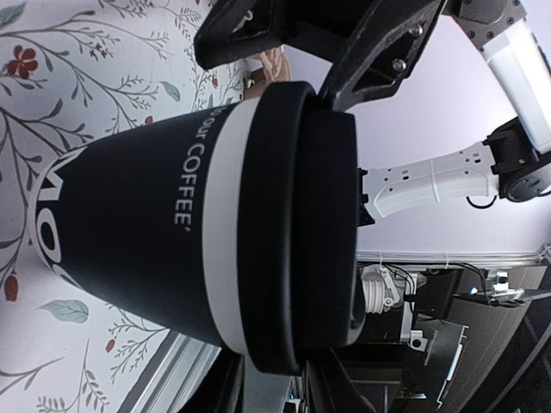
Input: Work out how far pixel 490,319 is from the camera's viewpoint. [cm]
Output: approx. 252.2 centimetres
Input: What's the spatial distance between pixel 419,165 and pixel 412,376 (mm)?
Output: approx. 638 millimetres
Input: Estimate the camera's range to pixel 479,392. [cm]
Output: approx. 251.4 centimetres
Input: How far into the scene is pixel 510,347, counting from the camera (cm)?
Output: approx. 233.2 centimetres
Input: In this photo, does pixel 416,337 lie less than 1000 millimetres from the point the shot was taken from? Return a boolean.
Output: true
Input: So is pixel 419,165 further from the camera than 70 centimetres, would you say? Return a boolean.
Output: false
